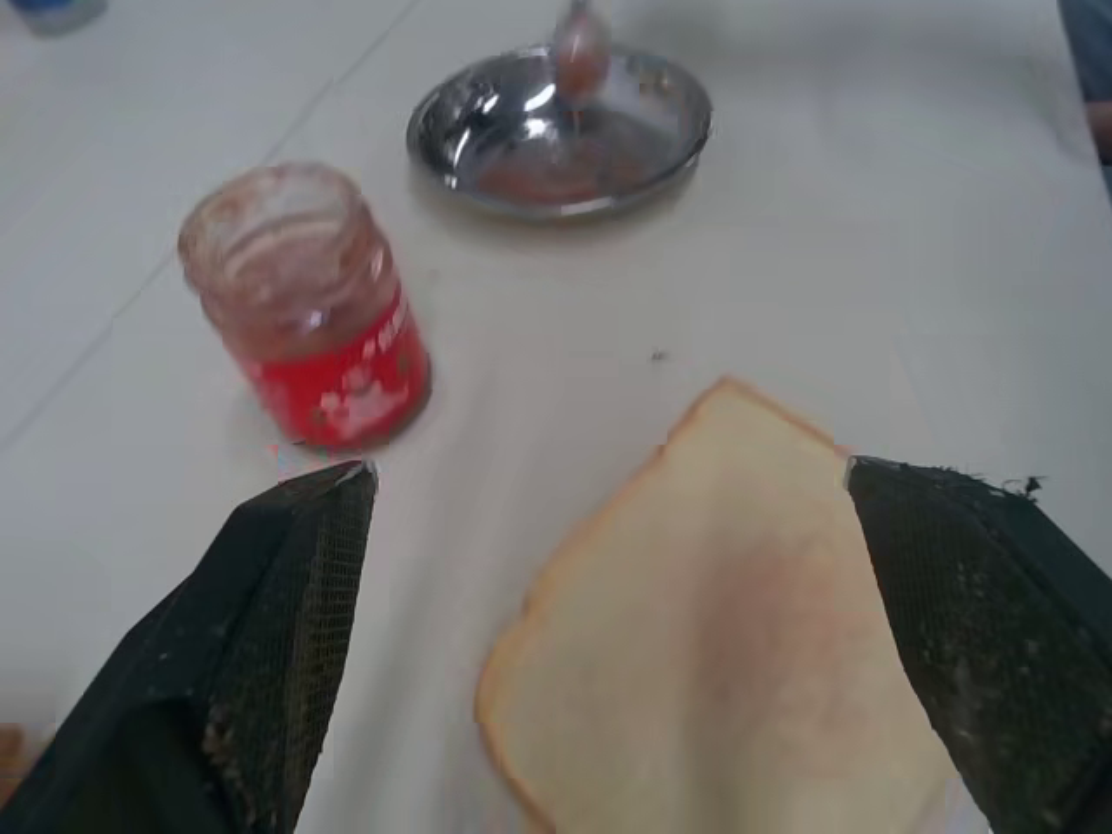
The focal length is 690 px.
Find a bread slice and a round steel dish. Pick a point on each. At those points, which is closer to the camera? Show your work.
Bread slice: at (697, 673), depth ≈ 17.1 cm
Round steel dish: at (496, 134), depth ≈ 34.5 cm
Compare the depths: 17.1 < 34.5
Closer: bread slice
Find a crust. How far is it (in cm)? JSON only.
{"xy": [562, 560], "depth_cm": 19.1}
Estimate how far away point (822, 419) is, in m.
0.23
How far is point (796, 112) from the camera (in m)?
0.34
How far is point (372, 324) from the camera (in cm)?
19.9
